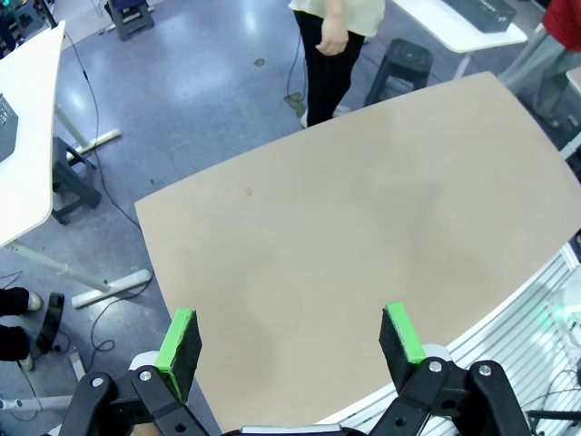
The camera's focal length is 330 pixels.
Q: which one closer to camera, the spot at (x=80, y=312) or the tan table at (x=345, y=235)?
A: The tan table at (x=345, y=235)
